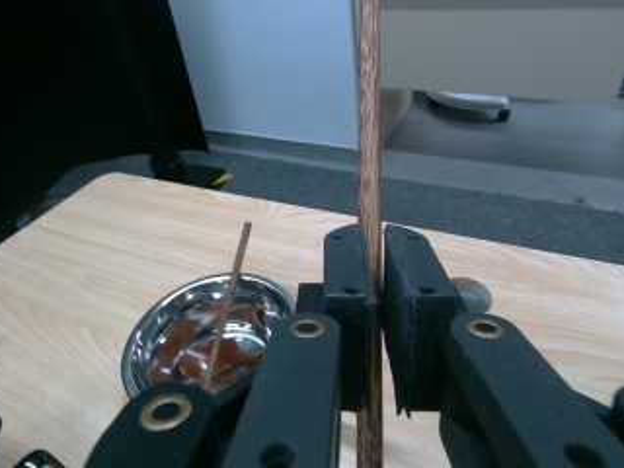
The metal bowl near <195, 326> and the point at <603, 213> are 138.1 cm apart.
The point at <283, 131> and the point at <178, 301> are 151.5 cm apart.
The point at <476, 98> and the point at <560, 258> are 158.2 cm apart.
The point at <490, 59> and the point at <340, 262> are 140.7 cm apart.
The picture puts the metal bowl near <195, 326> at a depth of 36.8 cm.
